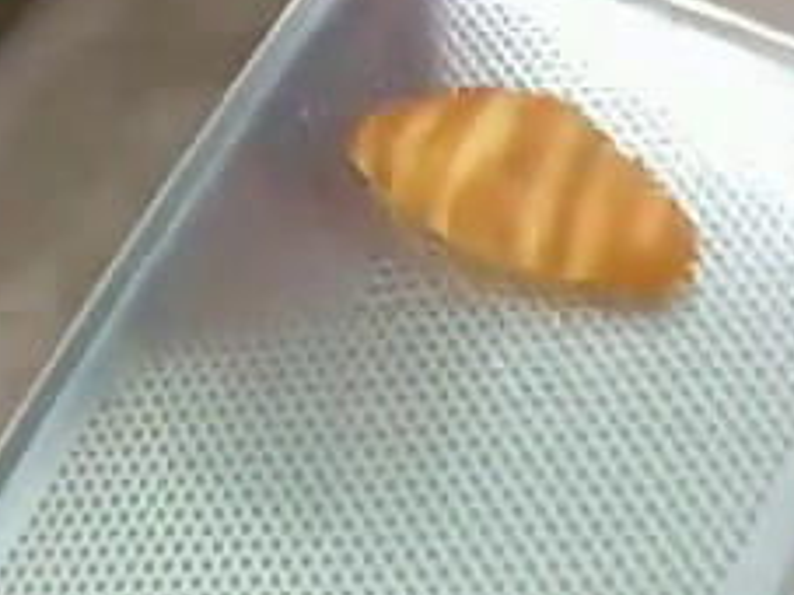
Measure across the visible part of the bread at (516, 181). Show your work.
True size ≈ 13.5 cm
Edge pixels: (390, 102), (680, 285)
Apparent size = √((680 - 390)² + (285 - 102)²) = 343 px
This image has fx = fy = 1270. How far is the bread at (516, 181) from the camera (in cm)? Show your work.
Distance from the camera = focal length × true size / apparent size = 1270 × 13.5 / 343 = 50.0 cm
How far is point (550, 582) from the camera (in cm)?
46.0
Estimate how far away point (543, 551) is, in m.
0.464
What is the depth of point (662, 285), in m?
0.475
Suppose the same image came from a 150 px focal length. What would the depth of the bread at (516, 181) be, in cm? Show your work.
Distance from the camera = focal length × true size / apparent size = 150 × 13.5 / 343 = 5.9 cm
